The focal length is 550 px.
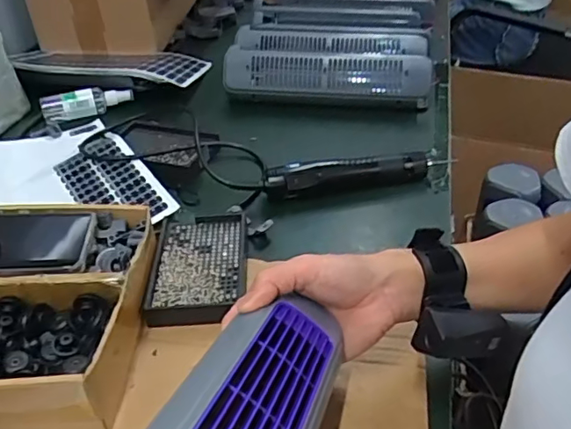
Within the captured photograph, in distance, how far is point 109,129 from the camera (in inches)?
31.16

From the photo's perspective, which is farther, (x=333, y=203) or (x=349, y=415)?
(x=333, y=203)

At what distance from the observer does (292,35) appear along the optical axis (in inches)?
35.13

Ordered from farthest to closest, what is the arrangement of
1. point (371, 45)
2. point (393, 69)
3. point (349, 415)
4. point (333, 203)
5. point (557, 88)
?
point (557, 88) > point (371, 45) > point (393, 69) > point (333, 203) > point (349, 415)

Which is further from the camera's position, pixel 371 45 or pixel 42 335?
pixel 371 45

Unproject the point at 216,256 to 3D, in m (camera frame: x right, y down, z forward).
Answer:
(-0.069, 0.042, 0.553)

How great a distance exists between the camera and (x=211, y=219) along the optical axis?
59.5 cm

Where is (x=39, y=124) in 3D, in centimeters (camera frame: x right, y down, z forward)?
(-36.3, -13.3, 80.9)

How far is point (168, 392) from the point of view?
452 millimetres

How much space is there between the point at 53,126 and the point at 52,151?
54 mm

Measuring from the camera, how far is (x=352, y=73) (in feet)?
2.680

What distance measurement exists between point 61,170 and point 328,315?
17.84 inches

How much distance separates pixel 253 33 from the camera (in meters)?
0.913

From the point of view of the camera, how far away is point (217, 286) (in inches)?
20.40

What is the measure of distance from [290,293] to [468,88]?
46.35 inches

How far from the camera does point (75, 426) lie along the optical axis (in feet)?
1.342

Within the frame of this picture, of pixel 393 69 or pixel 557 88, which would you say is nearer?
pixel 393 69

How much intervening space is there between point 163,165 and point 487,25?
1.230 m

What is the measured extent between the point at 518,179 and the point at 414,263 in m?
0.482

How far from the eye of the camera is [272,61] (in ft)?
2.720

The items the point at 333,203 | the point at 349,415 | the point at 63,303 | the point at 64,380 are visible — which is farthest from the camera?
the point at 333,203

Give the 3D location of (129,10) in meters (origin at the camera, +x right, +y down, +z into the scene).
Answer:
(-0.306, -0.399, 1.079)

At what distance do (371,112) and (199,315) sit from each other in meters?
0.449
